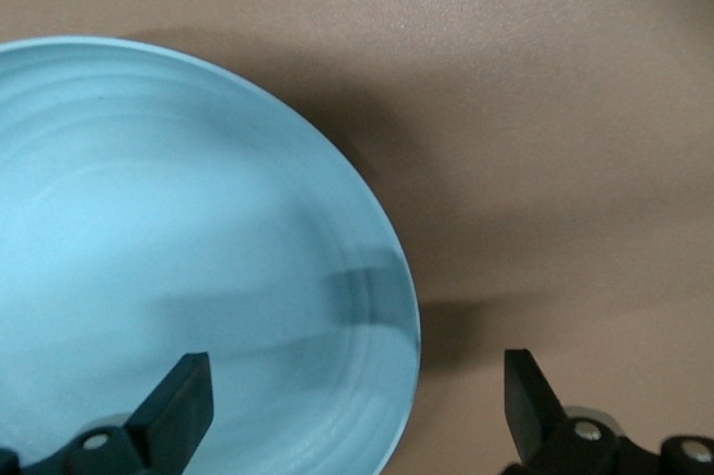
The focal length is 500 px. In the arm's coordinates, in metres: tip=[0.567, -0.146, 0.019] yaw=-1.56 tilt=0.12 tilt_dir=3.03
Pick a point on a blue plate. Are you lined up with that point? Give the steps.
Blue plate: at (167, 216)
Where the gripper would land: (362, 332)
Error right in the image ~ -0.067 m
Error up in the image ~ 0.043 m
Image right, in the arm's axes = (cos(yaw), sin(yaw)) = (cos(-1.56), sin(-1.56)) = (0.011, -1.000)
Image up, in the arm's axes = (-sin(yaw), cos(yaw)) = (1.000, 0.011)
Move = error right * image right + error up * image up = -0.067 * (0.011, -1.000) + 0.043 * (1.000, 0.011) = (0.042, 0.067) m
New position = tip + move = (0.567, -0.146) + (0.042, 0.067) = (0.609, -0.079) m
Distance to move = sqrt(0.042**2 + 0.067**2) = 0.079 m
Lined up (within 0.02 m)? 0.079 >= 0.02, so no
